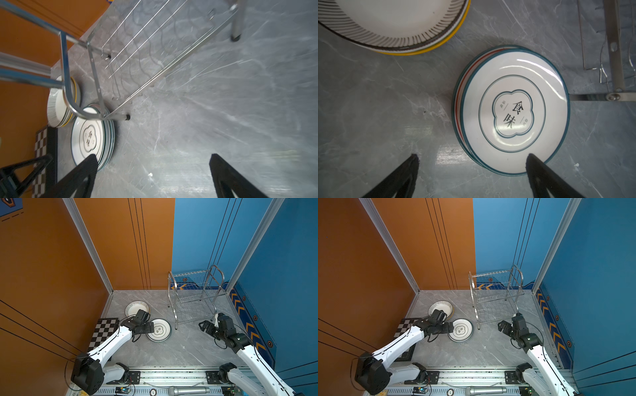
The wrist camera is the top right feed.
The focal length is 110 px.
(1) teleop check: sideways distance from claw to the character-marked plates at pixel 512,109?
a) 6.5cm left
b) 6.5cm right
Solution: b
(2) In the image from the wrist camera, what shift lines the gripper up on the striped plates at pixel 395,22?
a) 11.0cm left, 10.6cm down
b) 11.0cm right, 10.6cm up
c) 11.0cm right, 10.6cm down
d) 11.0cm left, 10.6cm up
Solution: d
(3) Find the depth of the striped plates at pixel 395,22.
a) 27.0cm
b) 79.0cm
c) 46.1cm
d) 15.7cm
Solution: d
(4) Compute the distance along the gripper's forward axis from the finger tips to the character-marked plates at pixel 512,109.
a) 9.4cm
b) 4.5cm
c) 42.0cm
d) 19.9cm
Solution: a
